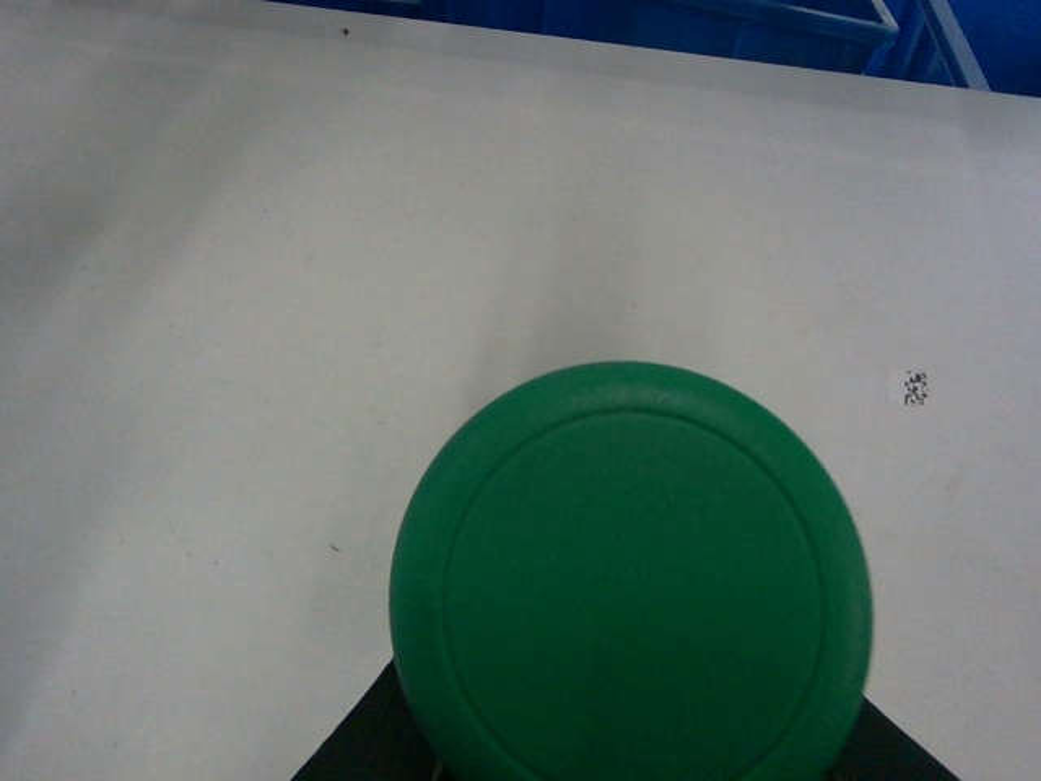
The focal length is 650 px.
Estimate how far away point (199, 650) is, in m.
0.23
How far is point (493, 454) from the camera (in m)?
0.07
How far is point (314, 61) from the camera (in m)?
0.40
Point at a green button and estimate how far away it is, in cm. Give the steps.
Location: (633, 570)
Endpoints: (392, 571), (867, 571)
Size in the image = 867 - 392 = 475 px
Physical size: about 4.8 cm
Depth = focal length * physical size / size in the image = 650 * 4.8 / 475 = 6.6 cm
